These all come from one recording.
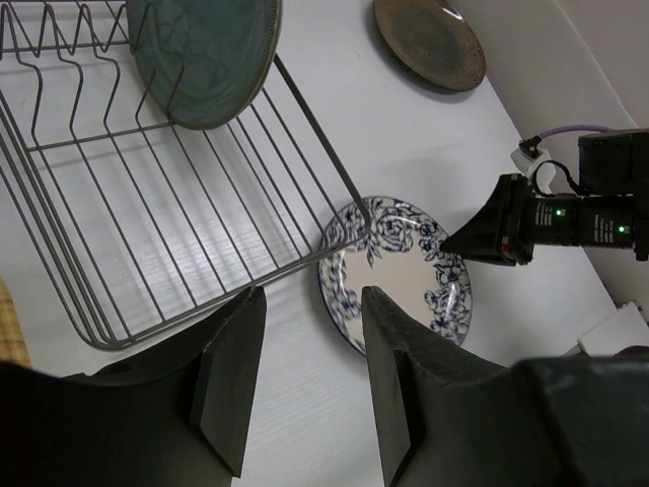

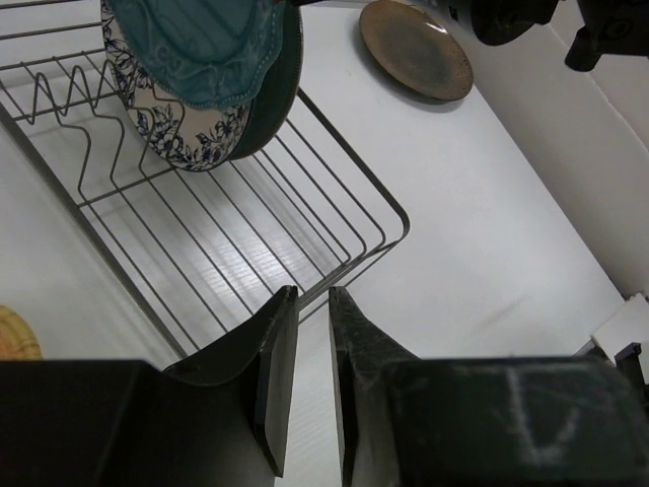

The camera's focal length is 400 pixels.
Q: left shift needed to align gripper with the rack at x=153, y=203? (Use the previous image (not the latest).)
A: yes
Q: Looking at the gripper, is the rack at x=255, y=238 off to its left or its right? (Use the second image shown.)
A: Relative to my fingers, the rack at x=255, y=238 is on my left.
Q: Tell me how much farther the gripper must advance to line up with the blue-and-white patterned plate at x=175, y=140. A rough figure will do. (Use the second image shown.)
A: The forward offset of the blue-and-white patterned plate at x=175, y=140 from the gripper's fingertips along the gripper's pointing direction is 0.26 m.
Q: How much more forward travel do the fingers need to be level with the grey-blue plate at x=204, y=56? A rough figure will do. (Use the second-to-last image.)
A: Along where the gripper points, the separation between its tips and the grey-blue plate at x=204, y=56 is 0.29 m.
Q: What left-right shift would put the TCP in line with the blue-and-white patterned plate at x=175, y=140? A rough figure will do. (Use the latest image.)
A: Measured sideways from the fingers, the position of the blue-and-white patterned plate at x=175, y=140 is 0.15 m left.
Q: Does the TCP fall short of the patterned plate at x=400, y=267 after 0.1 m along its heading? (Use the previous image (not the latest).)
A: yes
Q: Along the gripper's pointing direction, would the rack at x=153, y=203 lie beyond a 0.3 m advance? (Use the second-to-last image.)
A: no
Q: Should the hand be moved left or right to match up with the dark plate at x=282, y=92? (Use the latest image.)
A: To center on the dark plate at x=282, y=92, the arm must translate left.
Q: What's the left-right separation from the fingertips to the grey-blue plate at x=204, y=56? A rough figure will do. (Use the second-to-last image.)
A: The lateral move that lines the hand up with the grey-blue plate at x=204, y=56 is 0.11 m left.
